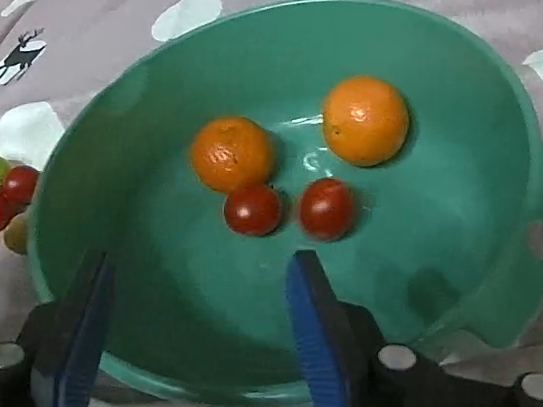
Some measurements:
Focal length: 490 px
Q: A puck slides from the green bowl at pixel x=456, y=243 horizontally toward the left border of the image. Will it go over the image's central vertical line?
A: Yes
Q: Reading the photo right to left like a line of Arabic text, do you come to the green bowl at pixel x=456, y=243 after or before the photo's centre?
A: Before
